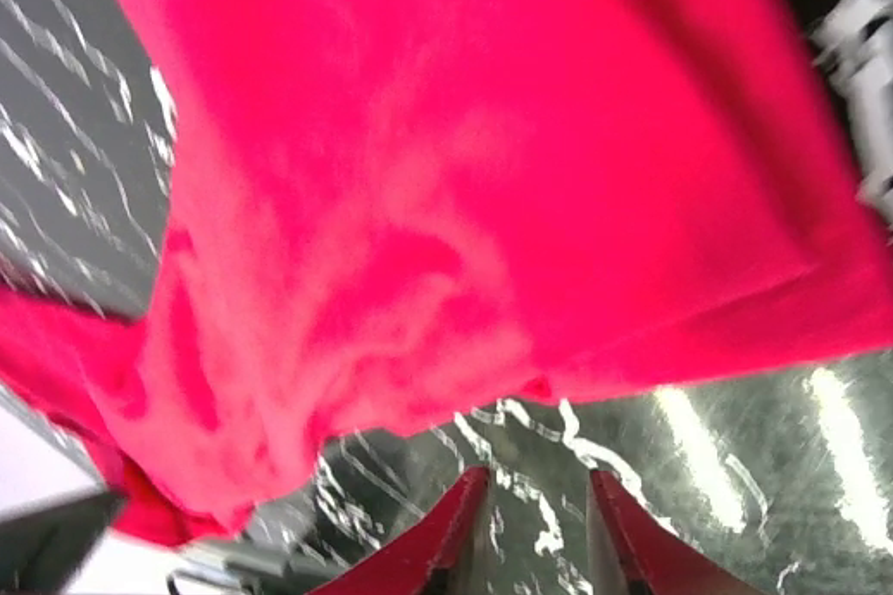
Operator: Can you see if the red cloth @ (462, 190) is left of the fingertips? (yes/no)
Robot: yes
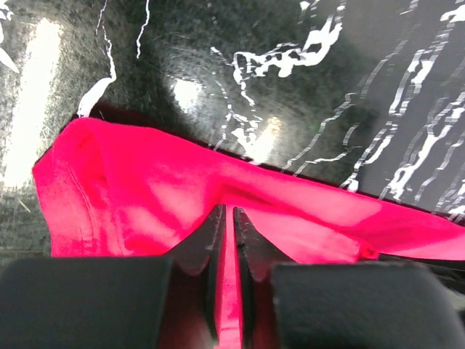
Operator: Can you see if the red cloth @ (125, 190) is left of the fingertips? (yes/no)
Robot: yes
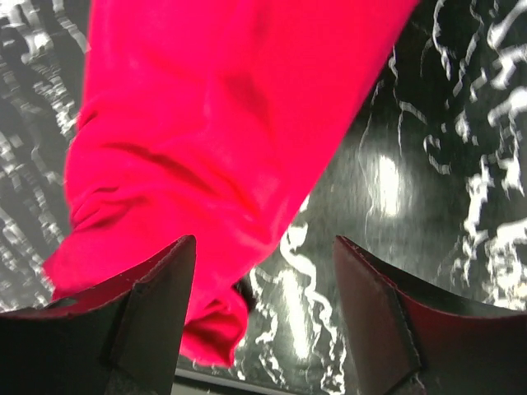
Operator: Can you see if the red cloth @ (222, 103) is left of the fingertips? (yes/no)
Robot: yes
